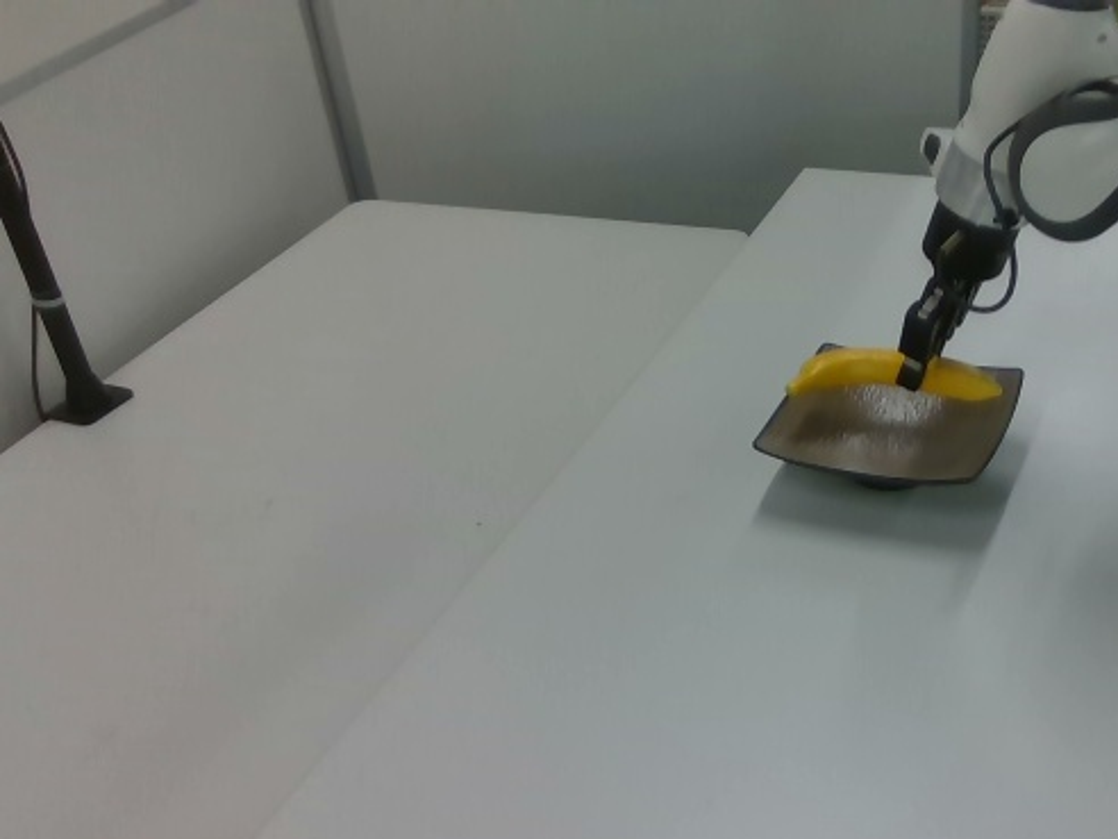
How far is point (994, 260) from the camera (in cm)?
117.9
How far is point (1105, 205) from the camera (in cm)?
99.7
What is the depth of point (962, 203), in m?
1.143
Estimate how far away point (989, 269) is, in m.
1.185
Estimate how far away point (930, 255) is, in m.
1.193
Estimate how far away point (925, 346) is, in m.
1.214
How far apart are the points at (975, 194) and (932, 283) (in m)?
0.092
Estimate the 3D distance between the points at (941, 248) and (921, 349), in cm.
8.9
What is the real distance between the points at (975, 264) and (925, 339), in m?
0.076
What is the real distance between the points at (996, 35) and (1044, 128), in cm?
12.9
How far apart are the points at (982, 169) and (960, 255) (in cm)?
8.1
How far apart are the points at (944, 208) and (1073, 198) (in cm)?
19.4
